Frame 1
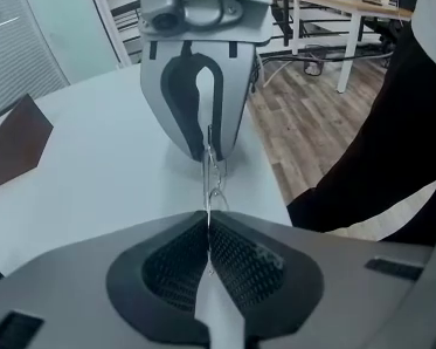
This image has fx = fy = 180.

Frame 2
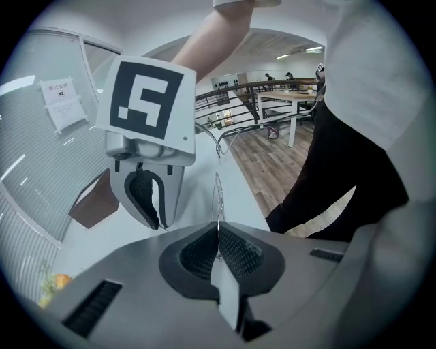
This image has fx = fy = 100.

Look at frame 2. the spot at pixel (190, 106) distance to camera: 0.081 metres
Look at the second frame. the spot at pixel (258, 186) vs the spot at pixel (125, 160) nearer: the spot at pixel (125, 160)
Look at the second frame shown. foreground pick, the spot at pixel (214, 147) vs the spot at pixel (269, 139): the spot at pixel (214, 147)
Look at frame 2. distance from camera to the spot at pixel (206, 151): 0.324 metres
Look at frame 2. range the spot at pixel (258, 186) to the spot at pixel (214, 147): 0.872 metres
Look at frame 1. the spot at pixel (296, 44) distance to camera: 1.616 metres
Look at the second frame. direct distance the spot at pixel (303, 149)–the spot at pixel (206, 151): 1.646 metres
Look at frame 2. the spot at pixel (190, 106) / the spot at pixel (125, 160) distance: 0.110 metres
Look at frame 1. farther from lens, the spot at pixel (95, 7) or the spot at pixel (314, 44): the spot at pixel (314, 44)
